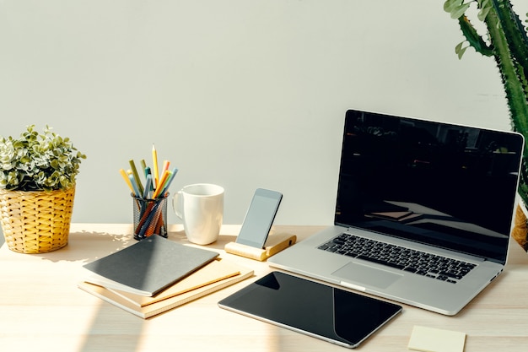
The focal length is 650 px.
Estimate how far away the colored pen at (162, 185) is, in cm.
132.1
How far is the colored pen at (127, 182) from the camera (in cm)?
131.3
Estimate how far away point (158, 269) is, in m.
1.146
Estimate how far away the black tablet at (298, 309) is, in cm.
103.5
